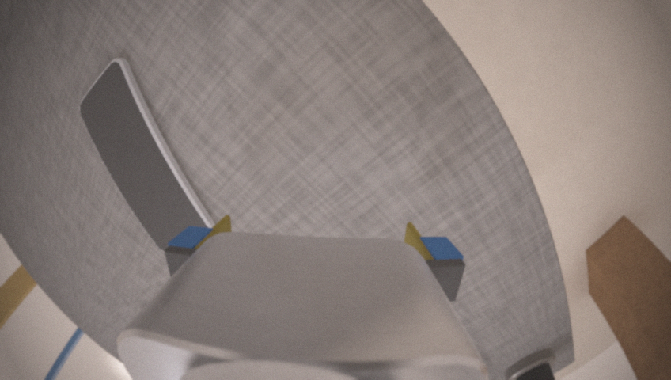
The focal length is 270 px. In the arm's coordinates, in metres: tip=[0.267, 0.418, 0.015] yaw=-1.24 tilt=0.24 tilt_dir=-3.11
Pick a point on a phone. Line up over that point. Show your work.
Phone: pixel (139, 156)
Spot straight below the gripper: (323, 204)
Offset right in the picture ≈ -0.135 m
Offset up in the picture ≈ 0.032 m
Picture right, in the arm's axes = (cos(yaw), sin(yaw)) = (cos(-1.24), sin(-1.24)) = (0.325, -0.946)
Picture up, in the arm's axes = (-sin(yaw), cos(yaw)) = (0.946, 0.325)
Move = offset right × picture right + offset up × picture up = -0.135 × (0.325, -0.946) + 0.032 × (0.946, 0.325) = (-0.014, 0.138) m
Target = tip + move = (0.267, 0.418) + (-0.014, 0.138) = (0.253, 0.556) m
Distance to move = √((-0.014)² + 0.138²) = 0.139 m
Lined up before the move (within 0.02 m)? 0.139 ≥ 0.02, so no
